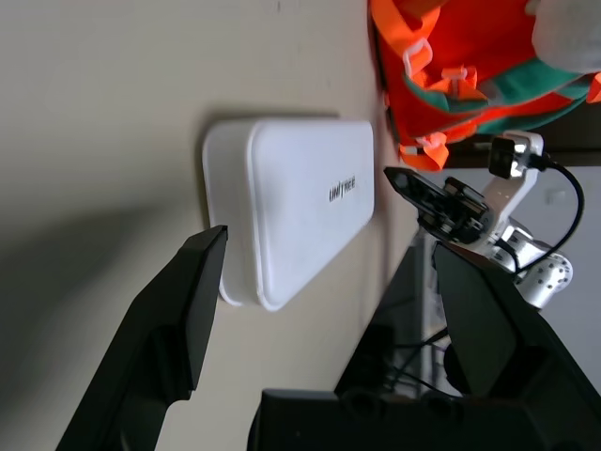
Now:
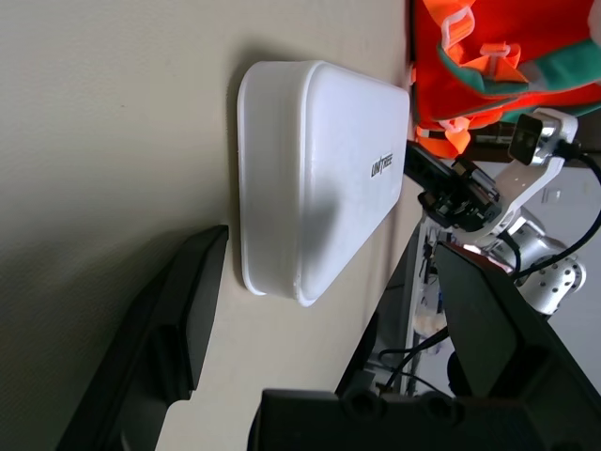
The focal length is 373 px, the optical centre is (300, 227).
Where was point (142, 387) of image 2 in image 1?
on the gripper
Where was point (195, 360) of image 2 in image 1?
on the gripper
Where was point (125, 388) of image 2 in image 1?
on the gripper
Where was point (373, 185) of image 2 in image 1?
[333, 207]
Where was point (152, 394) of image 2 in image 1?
on the gripper
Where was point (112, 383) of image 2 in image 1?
on the gripper
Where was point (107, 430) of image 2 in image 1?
on the gripper
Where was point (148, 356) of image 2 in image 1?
on the gripper
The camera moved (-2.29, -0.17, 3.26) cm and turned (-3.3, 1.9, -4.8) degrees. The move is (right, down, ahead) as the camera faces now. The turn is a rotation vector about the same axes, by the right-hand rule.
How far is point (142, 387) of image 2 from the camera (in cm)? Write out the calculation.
Match in image 1: it moves with the camera, so can't triangulate
Depth: about 6.9 cm
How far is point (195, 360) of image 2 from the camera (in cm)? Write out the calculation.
Match in image 1: it moves with the camera, so can't triangulate
Depth: about 8.7 cm
